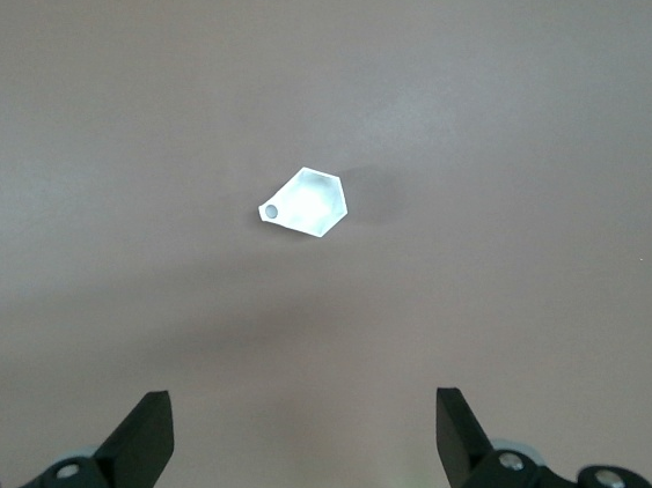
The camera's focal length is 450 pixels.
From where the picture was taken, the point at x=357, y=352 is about 671 mm away.
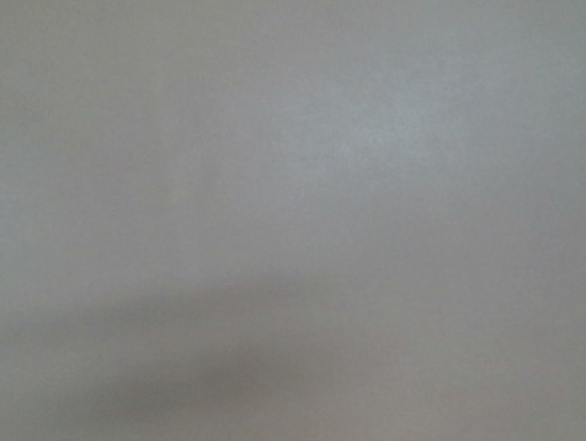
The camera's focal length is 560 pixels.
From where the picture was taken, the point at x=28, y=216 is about 631 mm away.
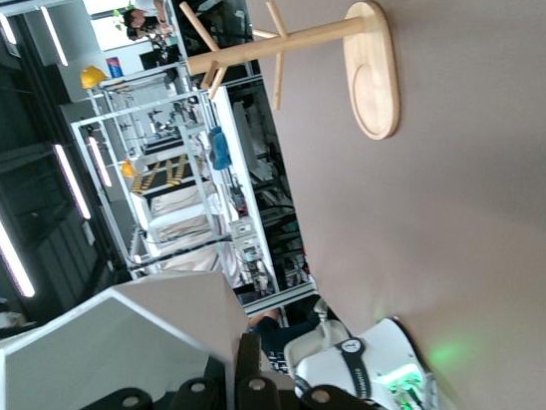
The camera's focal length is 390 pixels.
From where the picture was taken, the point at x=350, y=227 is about 963 mm away.
